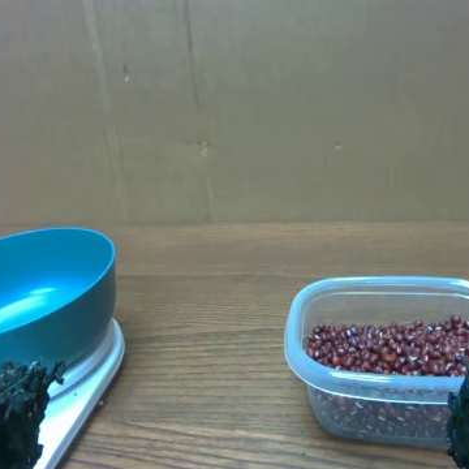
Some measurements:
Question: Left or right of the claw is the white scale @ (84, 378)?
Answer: Left.

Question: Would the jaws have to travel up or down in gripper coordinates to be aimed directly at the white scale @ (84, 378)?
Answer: Down.

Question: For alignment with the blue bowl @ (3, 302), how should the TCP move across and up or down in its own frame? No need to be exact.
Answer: 238 millimeters left; 153 millimeters down.

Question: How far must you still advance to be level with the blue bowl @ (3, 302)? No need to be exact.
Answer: About 257 millimeters.

